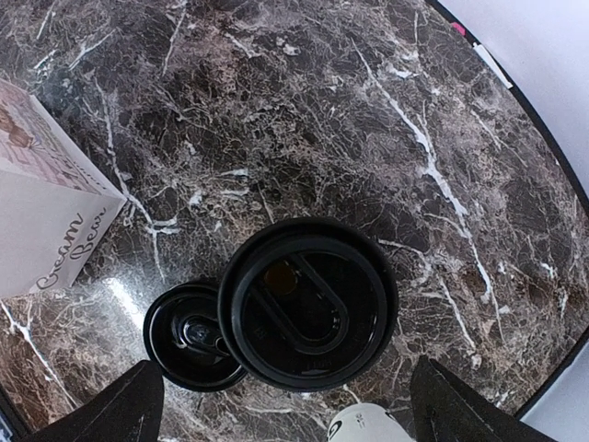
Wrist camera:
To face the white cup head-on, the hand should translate 6.1 centimeters right and 14.3 centimeters down.
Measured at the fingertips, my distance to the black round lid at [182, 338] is 16.7 centimeters.
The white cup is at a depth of 20.6 centimeters.
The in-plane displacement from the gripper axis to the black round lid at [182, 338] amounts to 8.4 centimeters left and 9.7 centimeters down.
